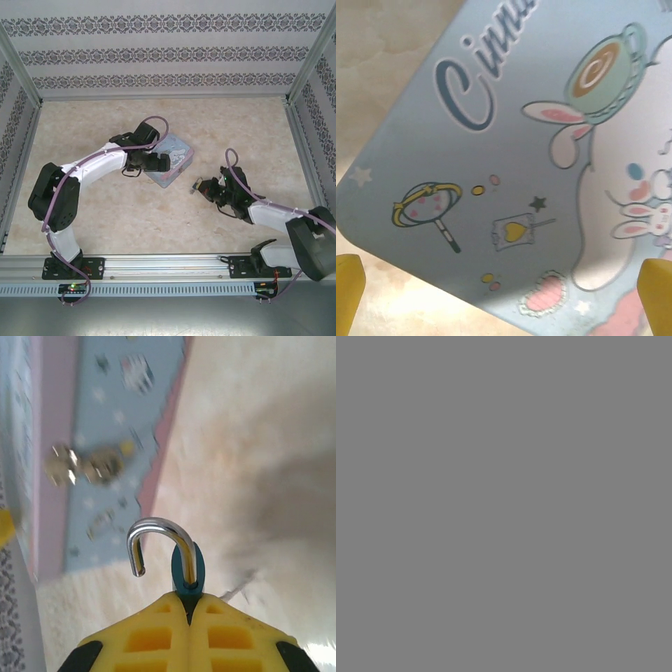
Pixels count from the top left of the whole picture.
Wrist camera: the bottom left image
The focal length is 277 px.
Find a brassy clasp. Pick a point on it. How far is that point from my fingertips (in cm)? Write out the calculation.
Where the fingertips would meet: at (191, 610), depth ≈ 9.3 cm
Brassy clasp: at (84, 465), depth ≈ 14.4 cm
Ahead = object depth − fingertip depth = 14.4 − 9.3 = 5.1 cm
Right of the fingertips ≈ -5.6 cm
Down from the fingertips ≈ -5.7 cm
Distance = √(ahead² + right² + down²) = √(5.1² + (-5.6)² + (-5.7)²) = 9.5 cm
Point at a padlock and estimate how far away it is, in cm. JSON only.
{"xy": [187, 570], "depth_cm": 9.0}
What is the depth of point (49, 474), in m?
0.136
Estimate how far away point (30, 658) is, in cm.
64.7
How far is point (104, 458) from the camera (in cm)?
14.9
